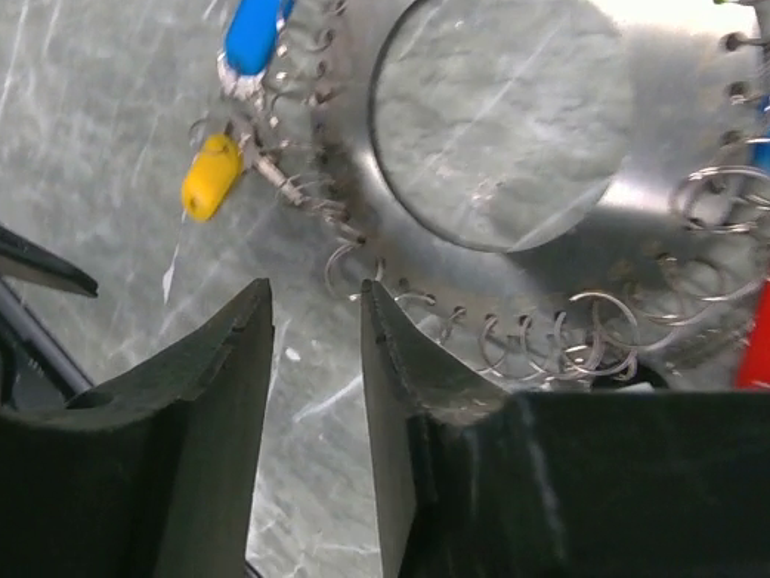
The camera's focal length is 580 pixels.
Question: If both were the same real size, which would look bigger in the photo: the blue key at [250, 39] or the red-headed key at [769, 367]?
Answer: the red-headed key

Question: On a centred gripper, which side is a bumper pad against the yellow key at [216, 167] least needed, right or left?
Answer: right

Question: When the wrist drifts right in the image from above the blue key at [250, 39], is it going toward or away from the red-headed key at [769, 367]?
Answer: toward

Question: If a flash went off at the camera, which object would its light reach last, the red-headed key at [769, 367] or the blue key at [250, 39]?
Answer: the blue key

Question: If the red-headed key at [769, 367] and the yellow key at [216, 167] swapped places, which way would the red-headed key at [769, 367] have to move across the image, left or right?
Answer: left

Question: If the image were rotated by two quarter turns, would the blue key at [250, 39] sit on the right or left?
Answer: right

